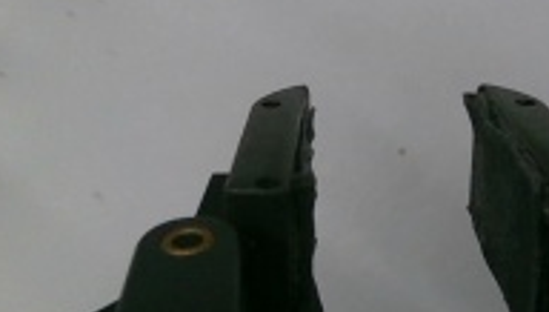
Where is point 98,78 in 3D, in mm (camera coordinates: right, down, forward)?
(-52, -23, 189)

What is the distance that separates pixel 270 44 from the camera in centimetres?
18.5

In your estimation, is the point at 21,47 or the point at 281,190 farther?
the point at 21,47

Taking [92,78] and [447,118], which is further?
[92,78]

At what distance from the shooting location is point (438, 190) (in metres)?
0.160

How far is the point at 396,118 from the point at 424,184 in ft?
0.067

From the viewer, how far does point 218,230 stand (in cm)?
7.5

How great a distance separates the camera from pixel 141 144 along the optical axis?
17.9cm

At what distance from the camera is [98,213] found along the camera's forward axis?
0.568 feet

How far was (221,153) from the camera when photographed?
174 millimetres

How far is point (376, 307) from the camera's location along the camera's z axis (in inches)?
6.00

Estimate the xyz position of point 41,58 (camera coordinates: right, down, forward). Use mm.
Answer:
(-71, -30, 196)

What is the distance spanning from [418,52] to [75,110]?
0.331 feet

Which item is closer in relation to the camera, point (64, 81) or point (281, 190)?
point (281, 190)

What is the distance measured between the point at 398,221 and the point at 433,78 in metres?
0.043

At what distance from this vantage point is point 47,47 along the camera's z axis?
0.197 meters

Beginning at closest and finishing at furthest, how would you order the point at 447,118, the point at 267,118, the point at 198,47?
the point at 267,118 → the point at 447,118 → the point at 198,47

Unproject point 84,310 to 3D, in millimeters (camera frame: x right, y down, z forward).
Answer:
(-46, 38, 163)

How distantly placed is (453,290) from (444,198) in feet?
0.075

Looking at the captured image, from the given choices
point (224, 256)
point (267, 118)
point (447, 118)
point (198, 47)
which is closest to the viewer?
point (224, 256)

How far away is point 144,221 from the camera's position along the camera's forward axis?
17.0cm

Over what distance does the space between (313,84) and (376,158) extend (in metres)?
0.029
